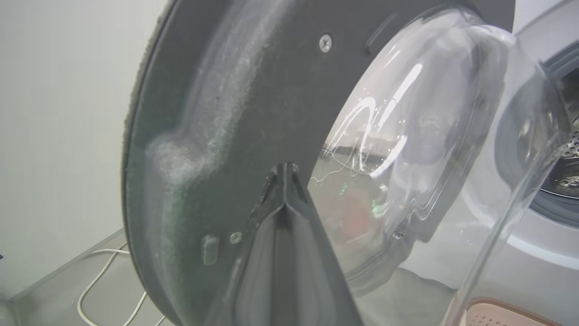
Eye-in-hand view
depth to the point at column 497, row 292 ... 47.1 cm.
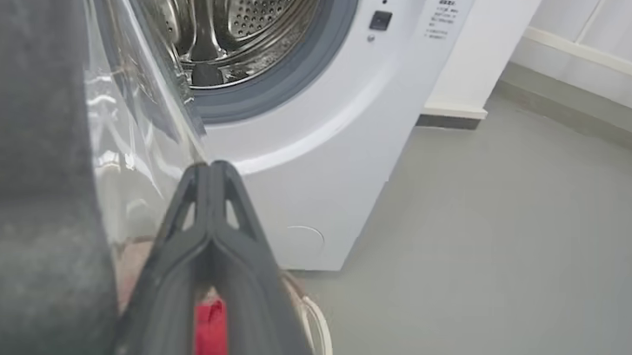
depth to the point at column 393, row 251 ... 93.8 cm.
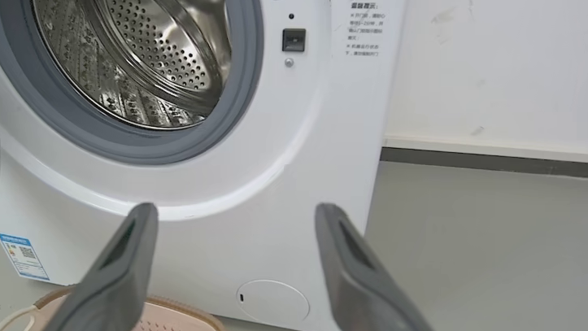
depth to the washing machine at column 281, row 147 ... 47.0 cm.
